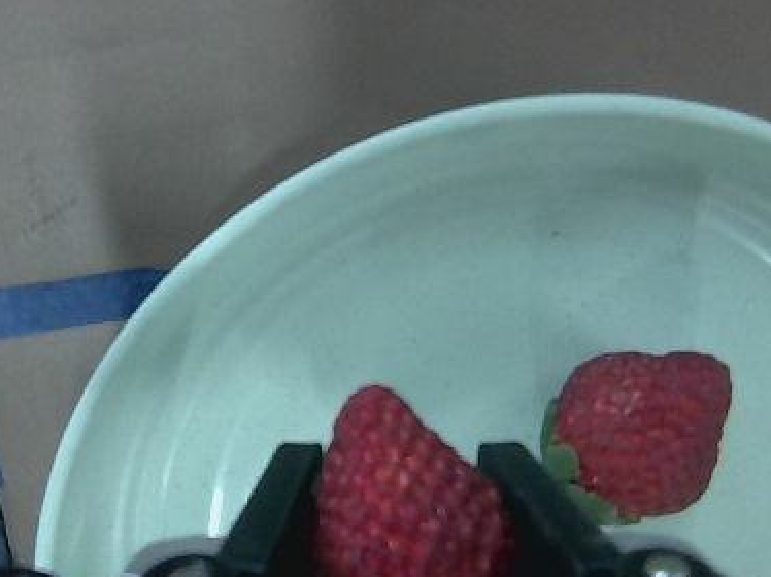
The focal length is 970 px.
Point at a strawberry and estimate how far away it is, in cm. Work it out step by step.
Position in the image: (415, 534)
Edge pixels: (316, 530), (512, 536)
Size in pixels = √((512 − 316)² + (536 − 530)²) = 196 px
Physical size ≈ 2.7 cm
Depth = focal length × physical size / size in pixels = 970 × 2.7 / 196 = 13.4 cm
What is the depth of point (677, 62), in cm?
18.6
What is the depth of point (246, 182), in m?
0.186
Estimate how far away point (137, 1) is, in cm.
17.6
